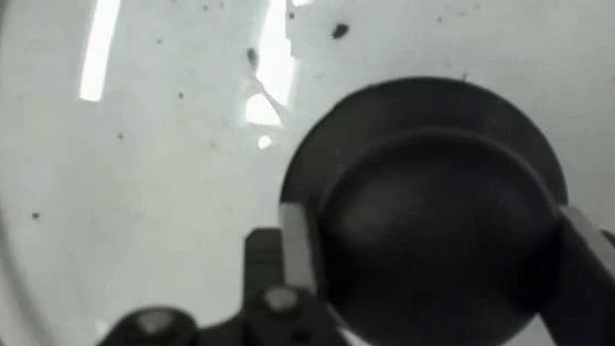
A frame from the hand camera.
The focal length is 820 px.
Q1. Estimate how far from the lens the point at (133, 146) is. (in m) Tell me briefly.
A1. Approximately 0.231 meters.

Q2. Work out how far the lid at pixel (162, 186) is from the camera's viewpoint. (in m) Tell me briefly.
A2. Depth: 0.234 meters.

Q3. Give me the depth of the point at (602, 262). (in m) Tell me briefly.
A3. Maybe 0.145 meters.

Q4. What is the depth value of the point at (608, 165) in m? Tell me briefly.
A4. Estimated at 0.228 meters.

